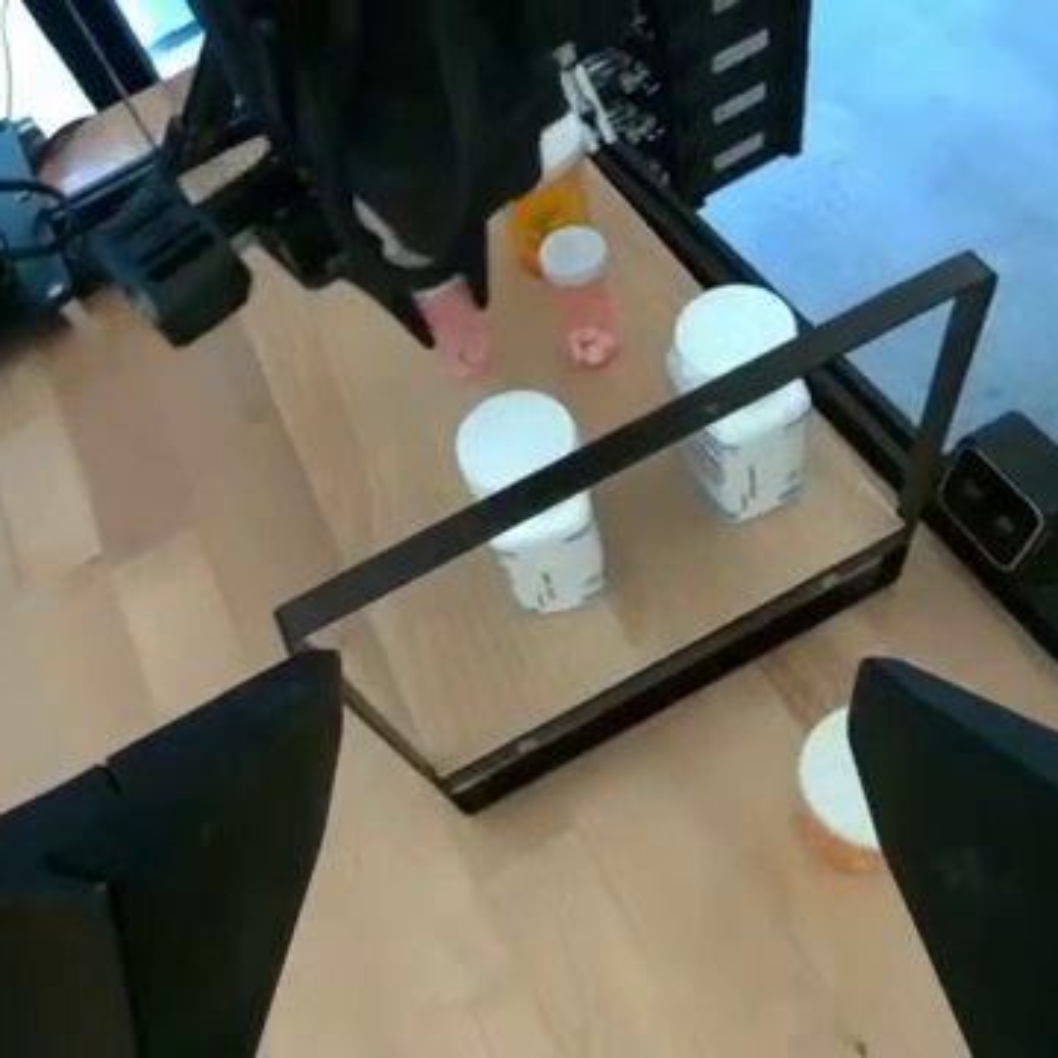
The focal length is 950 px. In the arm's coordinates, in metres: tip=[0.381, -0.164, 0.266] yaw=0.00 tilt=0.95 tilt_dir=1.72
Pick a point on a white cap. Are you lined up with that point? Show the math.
White cap: pixel (736, 324)
Spot straight below the gripper: (704, 1010)
Error right in the picture ~ 0.037 m
Error up in the picture ~ 0.185 m
Picture right, in the arm's axes = (cos(yaw), sin(yaw)) = (cos(0.00), sin(0.00)) = (1.000, 0.000)
Picture up, in the arm's axes = (-sin(yaw), cos(yaw)) = (0.000, 1.000)
Move = error right * picture right + error up * picture up = 0.037 * (1.000, 0.000) + 0.185 * (0.000, 1.000) = (0.037, 0.185) m
Goal = tip + move = (0.381, -0.164) + (0.037, 0.185) = (0.418, 0.021) m
Length of the move = sqrt(0.037**2 + 0.185**2) = 0.189 m
Lined up (within 0.02 m)? 0.189 >= 0.02, so no
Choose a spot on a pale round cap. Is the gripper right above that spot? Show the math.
Pale round cap: pixel (515, 439)
Spot straight below the gripper: (704, 1010)
Error right in the picture ~ -0.037 m
Error up in the picture ~ 0.152 m
Picture right, in the arm's axes = (cos(yaw), sin(yaw)) = (cos(0.00), sin(0.00)) = (1.000, 0.000)
Picture up, in the arm's axes = (-sin(yaw), cos(yaw)) = (0.000, 1.000)
Move = error right * picture right + error up * picture up = -0.037 * (1.000, 0.000) + 0.152 * (0.000, 1.000) = (-0.037, 0.152) m
Goal = tip + move = (0.381, -0.164) + (-0.037, 0.152) = (0.344, -0.012) m
Length of the move = sqrt((-0.037)**2 + 0.152**2) = 0.156 m
Lined up (within 0.02 m)? 0.156 >= 0.02, so no
